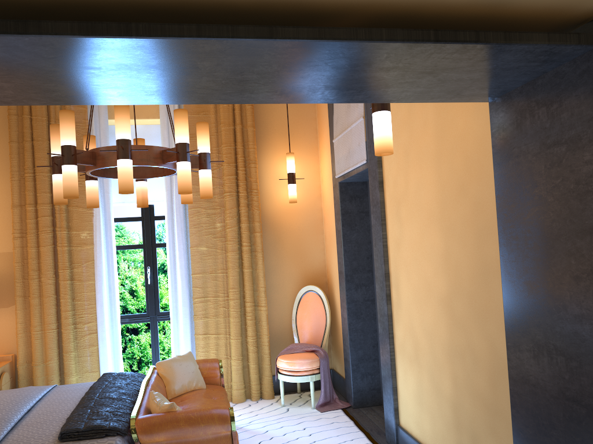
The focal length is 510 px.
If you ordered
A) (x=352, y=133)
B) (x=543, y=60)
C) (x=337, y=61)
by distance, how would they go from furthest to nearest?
(x=352, y=133), (x=543, y=60), (x=337, y=61)

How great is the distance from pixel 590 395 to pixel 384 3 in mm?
1343

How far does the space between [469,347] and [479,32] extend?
1830mm

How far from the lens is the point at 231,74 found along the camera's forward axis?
1.56 meters

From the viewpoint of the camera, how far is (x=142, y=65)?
4.70 ft

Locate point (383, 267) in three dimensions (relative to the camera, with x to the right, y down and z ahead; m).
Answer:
(0.65, 0.26, 3.87)

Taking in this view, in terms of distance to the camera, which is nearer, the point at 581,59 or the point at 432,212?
the point at 581,59

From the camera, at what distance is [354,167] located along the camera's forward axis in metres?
4.35

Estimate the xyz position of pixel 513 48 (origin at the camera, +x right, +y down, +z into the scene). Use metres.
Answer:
(0.63, -0.53, 1.49)

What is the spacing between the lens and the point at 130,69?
146cm

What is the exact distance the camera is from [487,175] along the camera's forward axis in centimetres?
251

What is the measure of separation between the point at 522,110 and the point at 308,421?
3501mm

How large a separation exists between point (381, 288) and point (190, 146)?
2585mm

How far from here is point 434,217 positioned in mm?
3089

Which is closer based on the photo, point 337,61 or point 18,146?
point 337,61

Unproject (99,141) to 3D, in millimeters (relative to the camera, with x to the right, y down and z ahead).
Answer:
(-1995, -921, 5195)

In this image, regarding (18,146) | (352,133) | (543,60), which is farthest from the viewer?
(18,146)

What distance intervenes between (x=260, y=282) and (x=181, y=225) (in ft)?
3.31

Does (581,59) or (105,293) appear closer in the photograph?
(581,59)

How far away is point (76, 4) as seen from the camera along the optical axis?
1251 mm

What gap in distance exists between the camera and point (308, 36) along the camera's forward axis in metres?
1.33

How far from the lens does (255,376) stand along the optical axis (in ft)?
17.3

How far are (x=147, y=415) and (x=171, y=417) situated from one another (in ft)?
0.51
